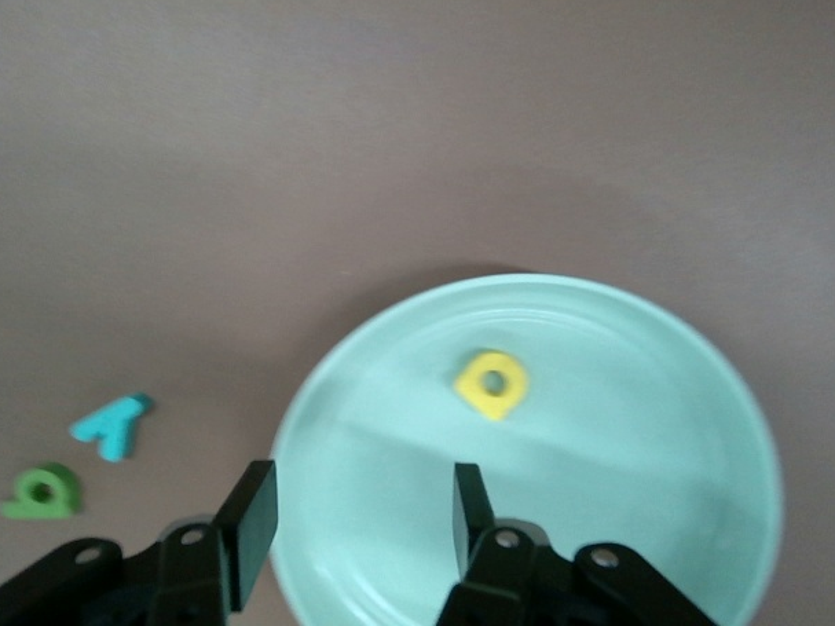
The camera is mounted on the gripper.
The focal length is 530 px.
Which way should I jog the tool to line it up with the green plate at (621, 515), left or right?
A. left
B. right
B.
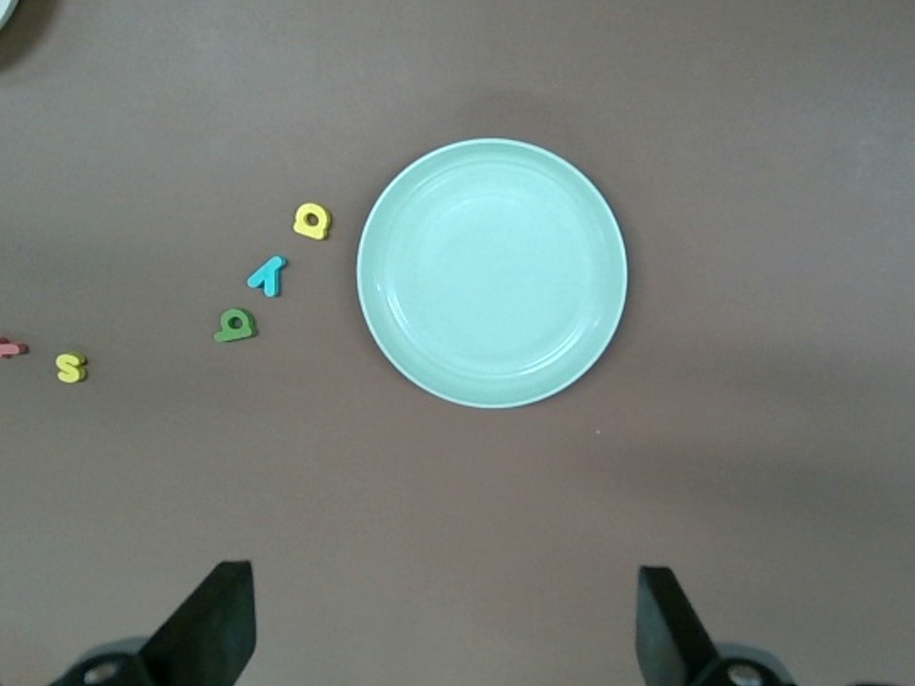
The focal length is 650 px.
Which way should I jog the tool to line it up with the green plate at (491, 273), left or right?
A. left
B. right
B.
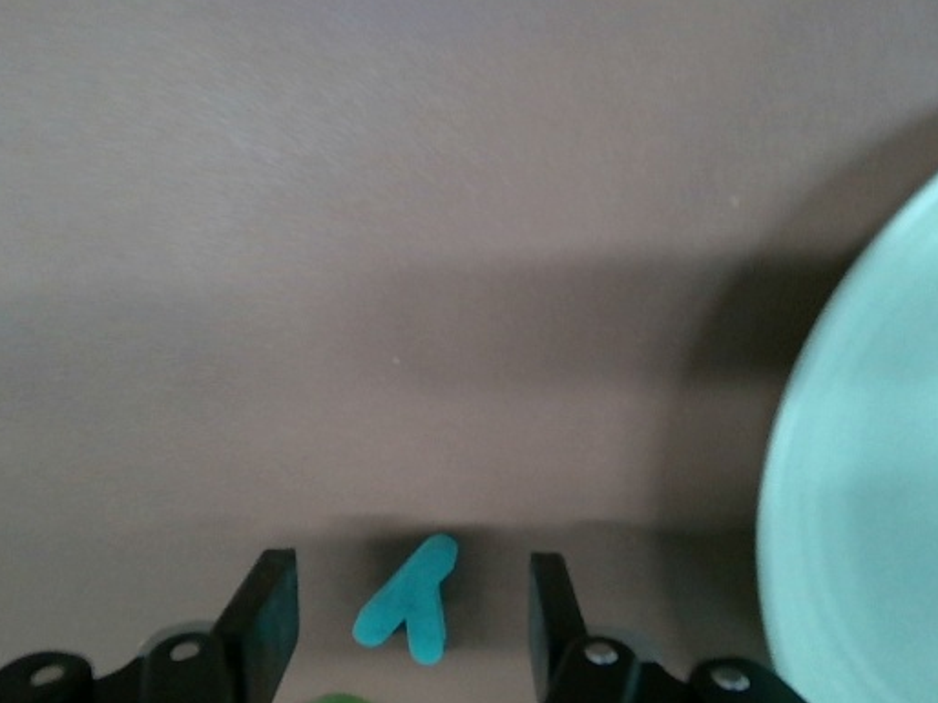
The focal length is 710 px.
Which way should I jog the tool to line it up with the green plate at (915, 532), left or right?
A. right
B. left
A.
